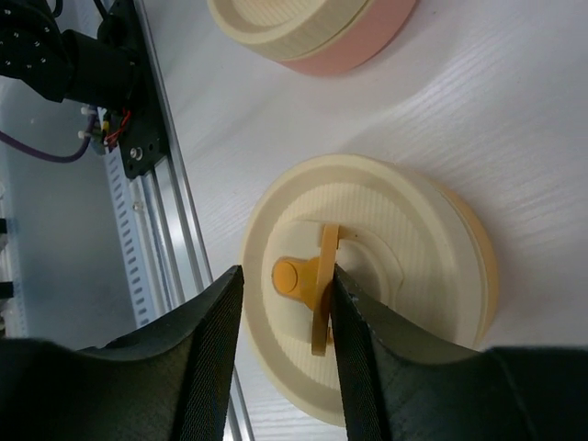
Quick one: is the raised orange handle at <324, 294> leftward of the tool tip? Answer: No
